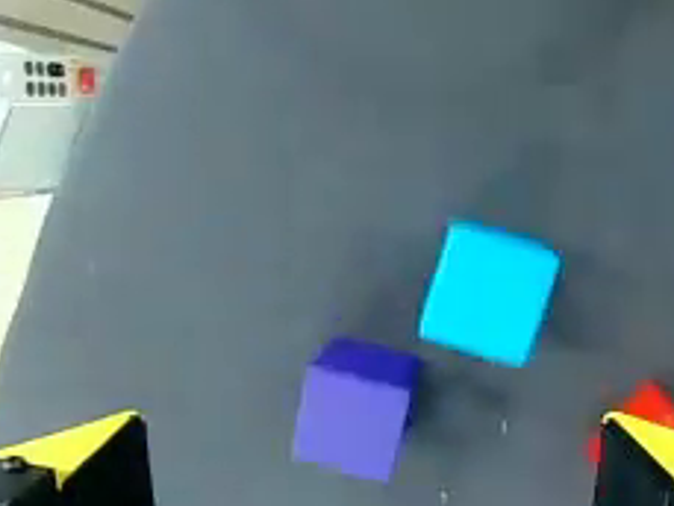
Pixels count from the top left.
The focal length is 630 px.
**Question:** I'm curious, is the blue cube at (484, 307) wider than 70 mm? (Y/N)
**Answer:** N

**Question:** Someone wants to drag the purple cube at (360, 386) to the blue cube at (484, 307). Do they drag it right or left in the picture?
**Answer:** right

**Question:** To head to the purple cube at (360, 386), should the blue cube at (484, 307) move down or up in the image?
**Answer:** down

